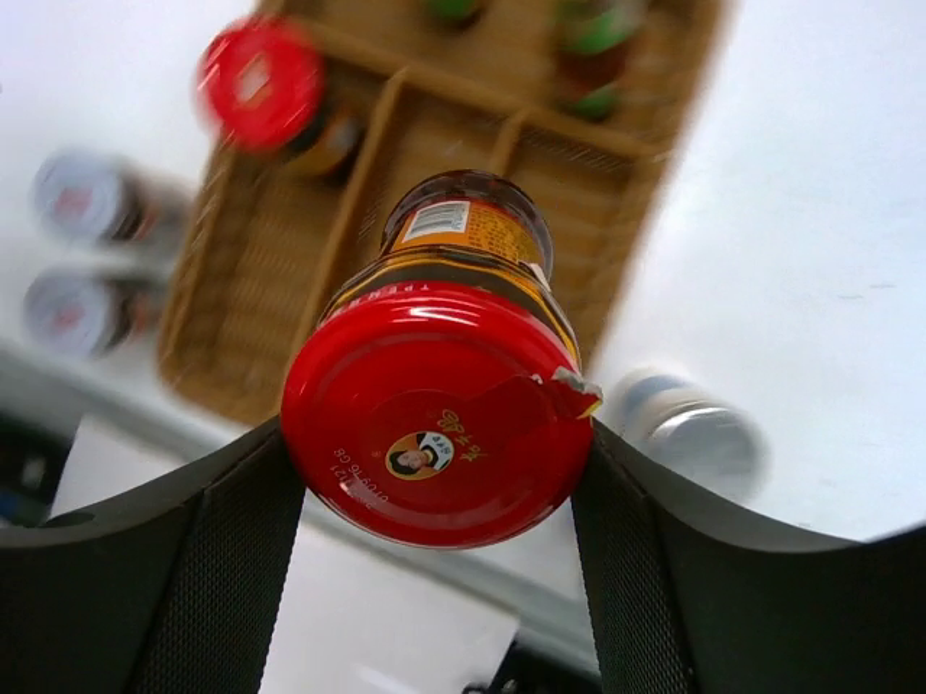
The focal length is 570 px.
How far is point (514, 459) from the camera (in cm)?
11.5
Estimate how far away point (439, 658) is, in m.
0.47
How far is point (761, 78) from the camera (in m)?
0.40
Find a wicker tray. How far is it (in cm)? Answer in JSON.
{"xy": [449, 100], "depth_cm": 39.4}
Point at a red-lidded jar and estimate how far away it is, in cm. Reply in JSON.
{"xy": [439, 404], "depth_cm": 11.0}
